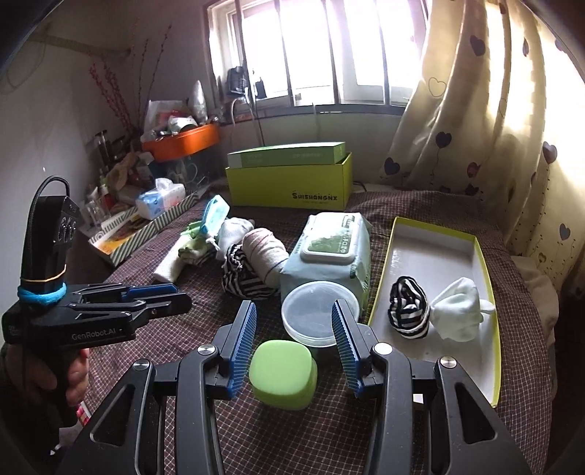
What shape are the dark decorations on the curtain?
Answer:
Heart shapes.
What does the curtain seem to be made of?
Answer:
The curtain seems to be made of fabric.
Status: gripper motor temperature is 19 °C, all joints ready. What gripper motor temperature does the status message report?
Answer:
The status message reports a gripper motor temperature of 19 °C.
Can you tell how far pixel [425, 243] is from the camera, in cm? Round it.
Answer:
33
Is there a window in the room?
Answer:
Yes, there is a bright window behind the table.
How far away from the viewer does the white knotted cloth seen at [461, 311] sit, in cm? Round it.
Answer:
18
